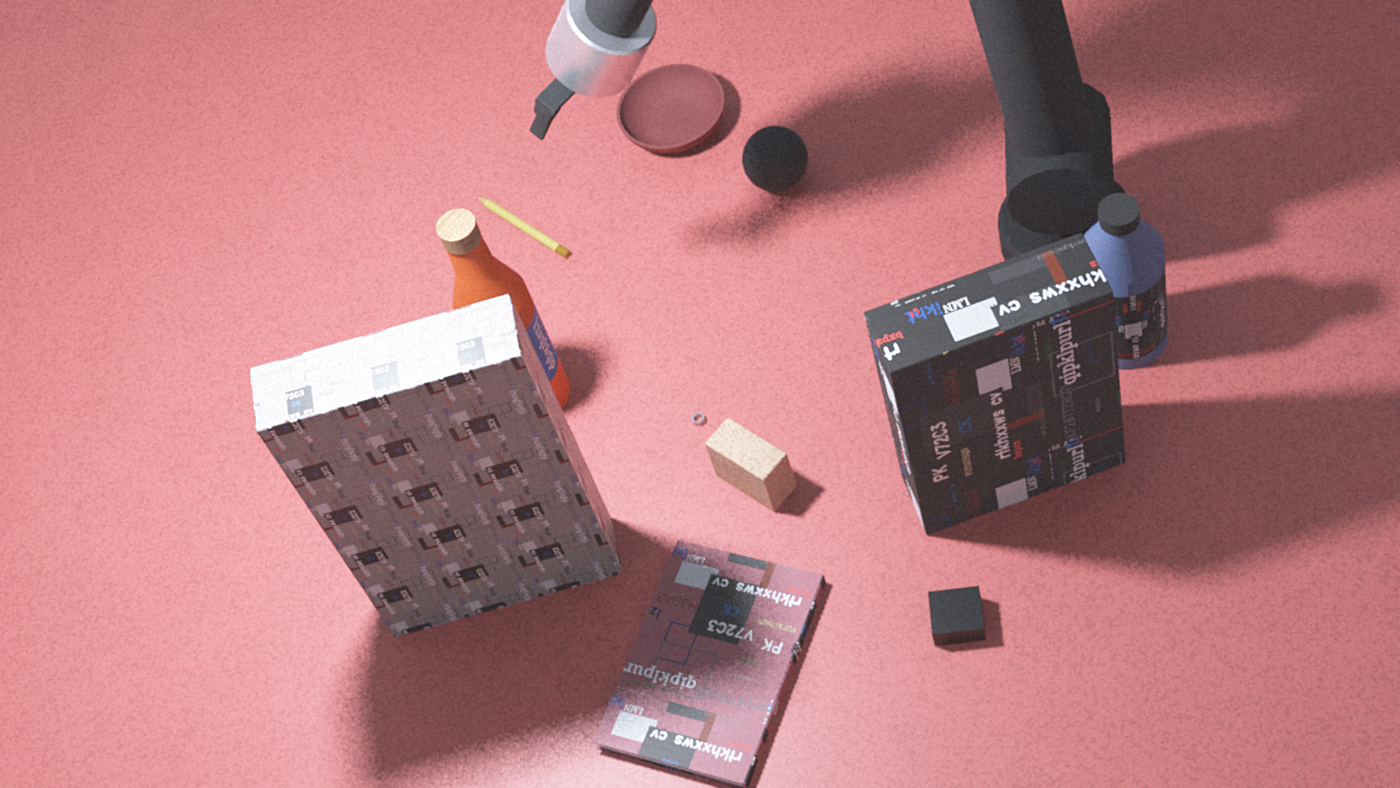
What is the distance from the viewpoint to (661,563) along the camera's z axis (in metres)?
1.72

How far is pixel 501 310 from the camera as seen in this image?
1.50 metres

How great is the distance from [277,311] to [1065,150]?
709 millimetres

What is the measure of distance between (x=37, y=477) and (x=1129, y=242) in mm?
939

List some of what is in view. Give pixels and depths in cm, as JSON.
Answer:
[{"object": "box", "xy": [439, 465], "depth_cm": 155.3}, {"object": "block", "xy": [956, 616], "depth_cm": 162.0}]

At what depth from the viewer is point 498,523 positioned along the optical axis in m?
1.63

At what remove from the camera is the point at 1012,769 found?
5.139 ft

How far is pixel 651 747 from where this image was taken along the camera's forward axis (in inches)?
63.69

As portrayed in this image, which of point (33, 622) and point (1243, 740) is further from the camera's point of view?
point (33, 622)

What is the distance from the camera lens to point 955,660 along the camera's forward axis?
162.2 cm

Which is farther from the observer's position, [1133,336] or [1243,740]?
[1133,336]

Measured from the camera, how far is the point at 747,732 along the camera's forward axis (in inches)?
63.35

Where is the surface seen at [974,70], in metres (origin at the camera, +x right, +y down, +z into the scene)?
(0.240, -0.283, 1.930)

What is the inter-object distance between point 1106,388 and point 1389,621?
259mm

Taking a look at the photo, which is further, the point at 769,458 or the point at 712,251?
the point at 712,251

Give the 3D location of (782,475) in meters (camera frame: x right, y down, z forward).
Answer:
(0.064, 0.063, 1.703)

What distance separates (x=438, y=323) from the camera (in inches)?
59.02

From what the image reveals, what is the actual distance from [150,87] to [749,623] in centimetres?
86.8
